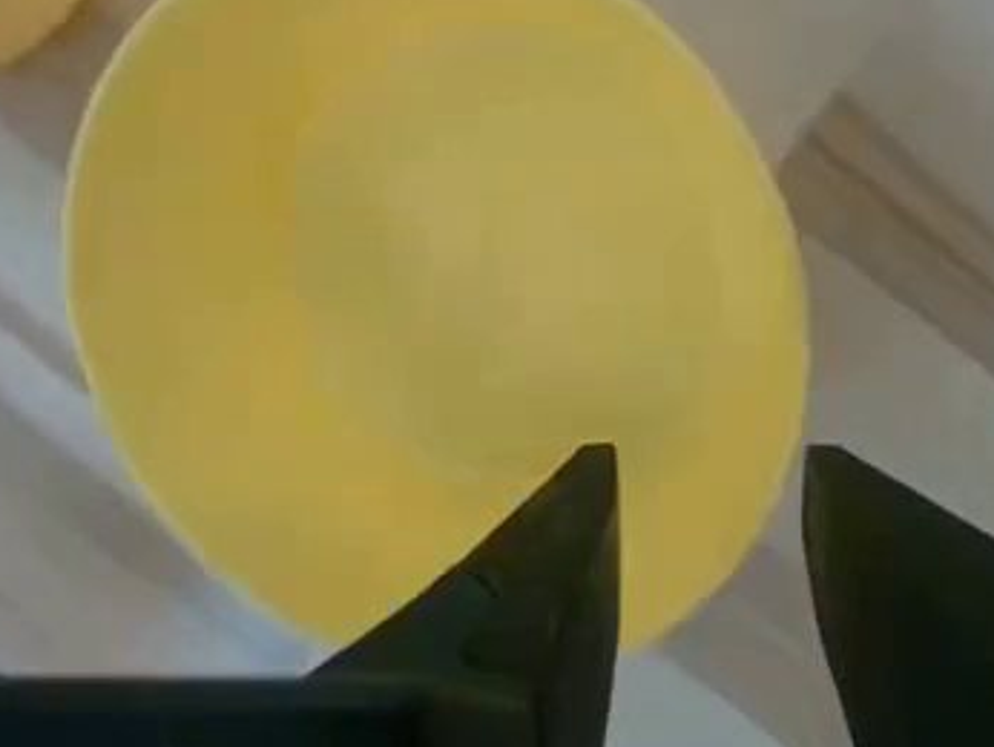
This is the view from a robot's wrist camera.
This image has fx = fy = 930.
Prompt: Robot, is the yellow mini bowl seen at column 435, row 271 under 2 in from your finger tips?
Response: Nope

